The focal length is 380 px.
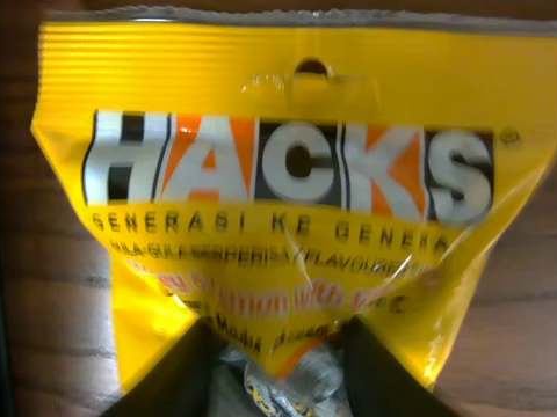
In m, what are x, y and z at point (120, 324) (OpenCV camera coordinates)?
(-0.045, 0.033, 0.106)

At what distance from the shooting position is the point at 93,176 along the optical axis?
0.084 meters

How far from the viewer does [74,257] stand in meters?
0.108

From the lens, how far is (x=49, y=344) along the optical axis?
0.115 meters

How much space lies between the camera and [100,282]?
0.359ft

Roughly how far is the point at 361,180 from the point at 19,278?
0.335ft

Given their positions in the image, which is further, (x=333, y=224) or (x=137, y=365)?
(x=137, y=365)

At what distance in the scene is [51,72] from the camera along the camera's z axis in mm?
90

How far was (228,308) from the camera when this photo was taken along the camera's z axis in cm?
8.2

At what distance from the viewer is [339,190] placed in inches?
3.27

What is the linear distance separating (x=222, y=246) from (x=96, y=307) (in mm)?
56

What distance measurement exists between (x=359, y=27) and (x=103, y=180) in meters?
0.068

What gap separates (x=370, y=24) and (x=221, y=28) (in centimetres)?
3.5

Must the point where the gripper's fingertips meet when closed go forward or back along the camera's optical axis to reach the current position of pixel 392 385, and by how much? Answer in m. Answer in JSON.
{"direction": "back", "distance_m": 0.031}

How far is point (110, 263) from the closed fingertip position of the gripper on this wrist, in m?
0.052

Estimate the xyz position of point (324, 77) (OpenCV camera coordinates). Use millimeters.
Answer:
(10, -30, 86)

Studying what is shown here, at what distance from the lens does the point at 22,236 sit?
10.6 centimetres

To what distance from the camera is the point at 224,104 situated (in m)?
0.085

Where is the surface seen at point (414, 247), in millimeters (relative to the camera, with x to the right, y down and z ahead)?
(31, 9, 85)

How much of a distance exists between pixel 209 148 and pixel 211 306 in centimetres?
3.5

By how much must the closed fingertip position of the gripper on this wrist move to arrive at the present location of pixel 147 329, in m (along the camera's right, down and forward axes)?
(-0.033, -0.002, 0.005)

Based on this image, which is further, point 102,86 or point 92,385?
point 92,385

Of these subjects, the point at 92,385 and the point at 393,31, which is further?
the point at 92,385

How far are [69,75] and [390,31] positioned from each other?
0.076 metres

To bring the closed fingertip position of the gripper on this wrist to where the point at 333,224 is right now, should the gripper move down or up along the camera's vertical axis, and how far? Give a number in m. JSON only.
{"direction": "up", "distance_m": 0.031}
